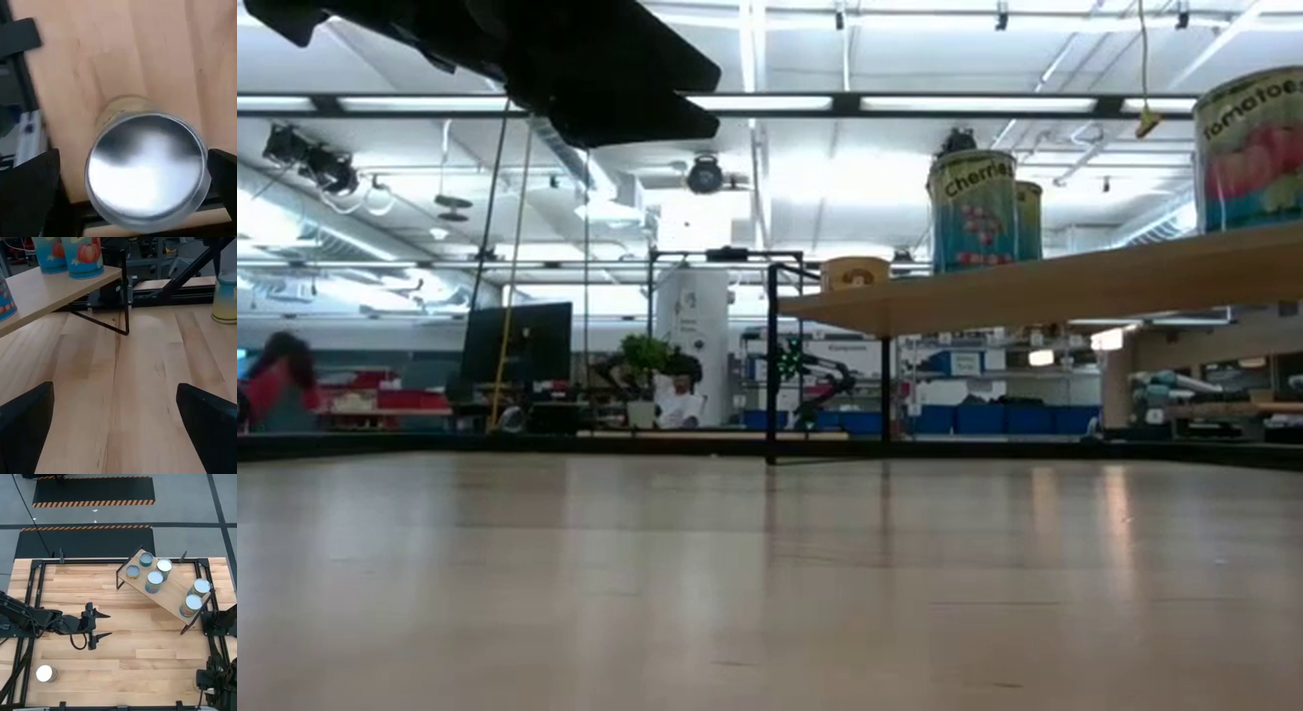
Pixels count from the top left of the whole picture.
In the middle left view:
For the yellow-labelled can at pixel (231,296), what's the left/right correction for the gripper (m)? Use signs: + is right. 0.259
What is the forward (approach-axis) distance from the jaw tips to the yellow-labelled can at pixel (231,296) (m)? 0.359
